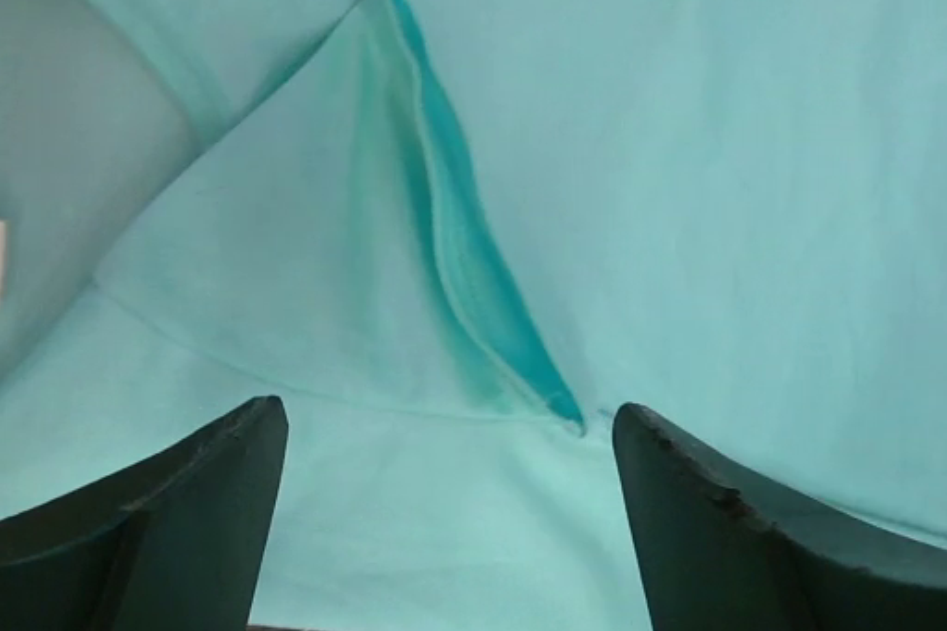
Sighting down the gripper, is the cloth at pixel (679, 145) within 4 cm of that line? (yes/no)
No
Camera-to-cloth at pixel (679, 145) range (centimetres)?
29.3
